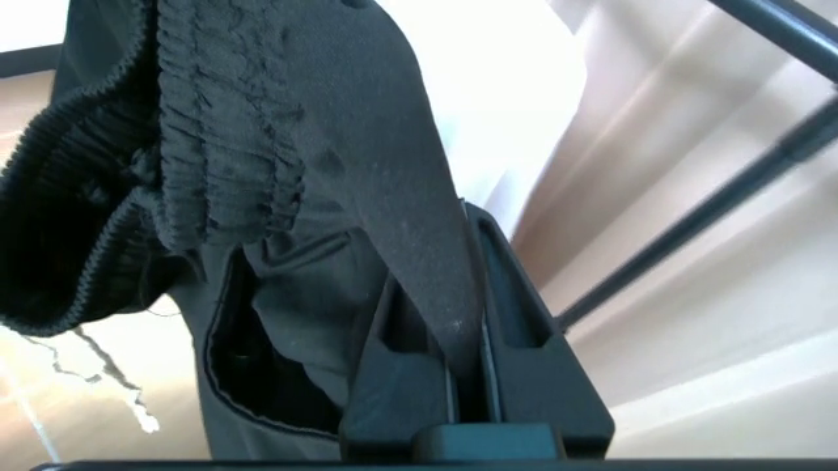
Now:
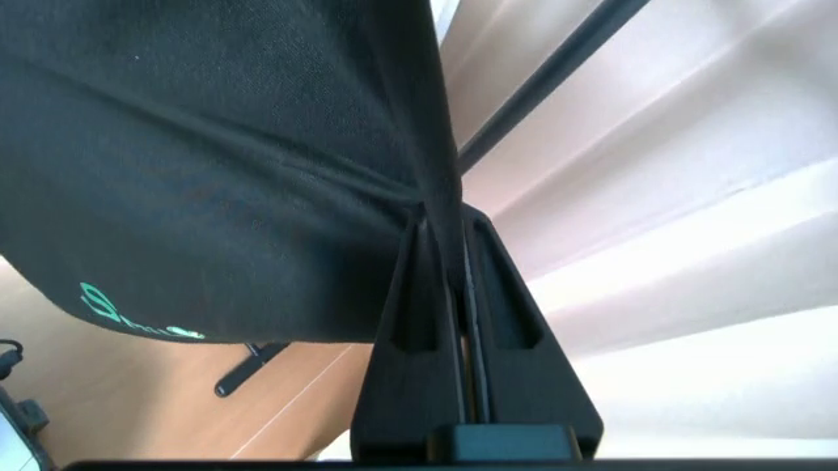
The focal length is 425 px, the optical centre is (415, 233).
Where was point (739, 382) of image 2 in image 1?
out of view
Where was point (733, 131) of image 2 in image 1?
[822, 267]
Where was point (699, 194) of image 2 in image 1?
[800, 320]
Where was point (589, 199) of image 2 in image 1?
[686, 322]
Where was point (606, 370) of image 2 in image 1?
out of view
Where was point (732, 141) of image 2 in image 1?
[823, 276]
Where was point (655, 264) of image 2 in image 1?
[767, 384]
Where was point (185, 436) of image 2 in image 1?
out of view
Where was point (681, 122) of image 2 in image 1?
[767, 259]
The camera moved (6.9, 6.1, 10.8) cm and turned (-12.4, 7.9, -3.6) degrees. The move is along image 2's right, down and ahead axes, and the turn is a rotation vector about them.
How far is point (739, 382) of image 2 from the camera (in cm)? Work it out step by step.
Match in image 1: out of view, so can't triangulate
Estimated depth ≈ 56.0 cm
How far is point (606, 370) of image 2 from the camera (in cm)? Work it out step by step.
Match in image 1: out of view, so can't triangulate
Estimated depth ≈ 71.4 cm
